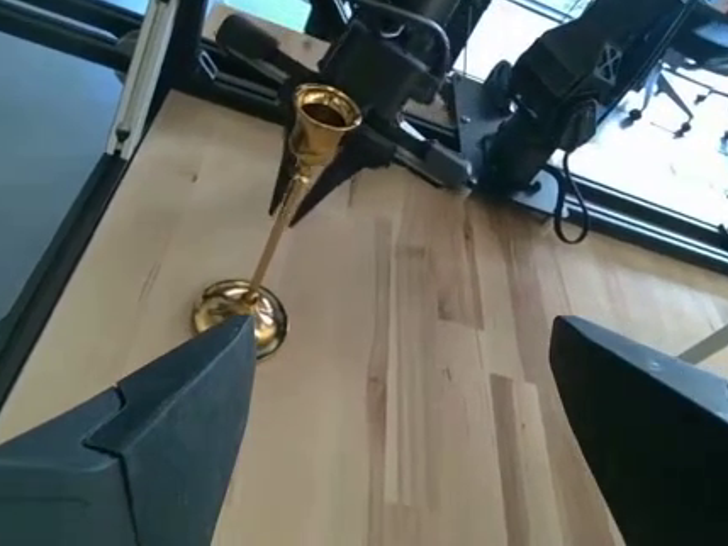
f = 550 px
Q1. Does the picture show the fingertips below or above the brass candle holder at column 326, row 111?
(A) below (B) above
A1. A

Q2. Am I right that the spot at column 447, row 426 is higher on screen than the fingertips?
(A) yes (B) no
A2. B

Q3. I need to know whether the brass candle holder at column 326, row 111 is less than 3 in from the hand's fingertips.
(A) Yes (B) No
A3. B

